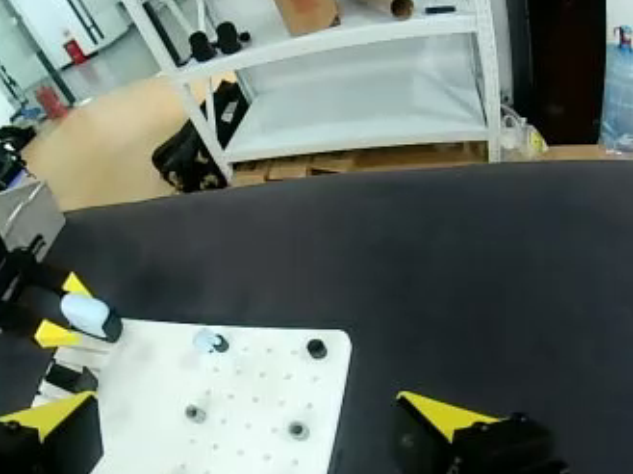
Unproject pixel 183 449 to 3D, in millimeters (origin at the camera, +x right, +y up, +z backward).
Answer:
(-92, -154, -253)

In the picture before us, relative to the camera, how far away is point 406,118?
1.495m

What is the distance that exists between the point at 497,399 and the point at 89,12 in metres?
4.148

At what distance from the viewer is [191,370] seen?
0.984 ft

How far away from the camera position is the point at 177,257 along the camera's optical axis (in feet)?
1.336

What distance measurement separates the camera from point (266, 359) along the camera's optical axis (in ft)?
0.957

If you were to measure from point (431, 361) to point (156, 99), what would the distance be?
3190mm

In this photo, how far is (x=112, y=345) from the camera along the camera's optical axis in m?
0.337

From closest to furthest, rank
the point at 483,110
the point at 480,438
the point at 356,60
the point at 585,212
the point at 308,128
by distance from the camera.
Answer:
the point at 480,438 → the point at 585,212 → the point at 483,110 → the point at 308,128 → the point at 356,60

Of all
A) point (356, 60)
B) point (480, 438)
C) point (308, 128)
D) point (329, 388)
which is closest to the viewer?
point (480, 438)

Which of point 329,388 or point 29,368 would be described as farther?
point 29,368

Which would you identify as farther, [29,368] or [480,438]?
[29,368]

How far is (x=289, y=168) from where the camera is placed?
5.537 ft

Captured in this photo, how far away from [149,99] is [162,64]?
1848 millimetres

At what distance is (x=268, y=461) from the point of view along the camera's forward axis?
0.776ft

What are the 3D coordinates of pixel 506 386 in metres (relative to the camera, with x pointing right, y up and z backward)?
(0.129, -0.095, -0.235)

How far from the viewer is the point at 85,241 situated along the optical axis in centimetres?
48.3

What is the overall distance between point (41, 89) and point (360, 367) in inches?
179.12

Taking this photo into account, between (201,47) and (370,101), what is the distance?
2.363 ft

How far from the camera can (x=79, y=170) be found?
2.480 metres

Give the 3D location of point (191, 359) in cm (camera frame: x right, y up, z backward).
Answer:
(-10.0, -9.9, -30.7)

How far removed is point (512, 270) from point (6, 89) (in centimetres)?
462.3

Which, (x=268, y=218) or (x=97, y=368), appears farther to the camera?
(x=268, y=218)
